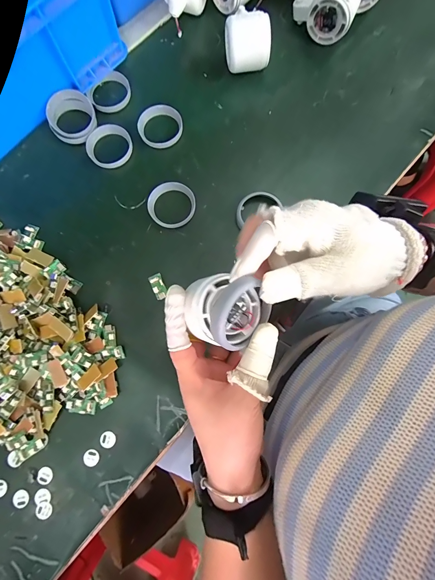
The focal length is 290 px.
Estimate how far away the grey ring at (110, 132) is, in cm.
38.2
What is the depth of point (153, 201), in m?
0.36
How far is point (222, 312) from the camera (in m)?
0.21
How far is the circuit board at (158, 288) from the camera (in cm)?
35.0
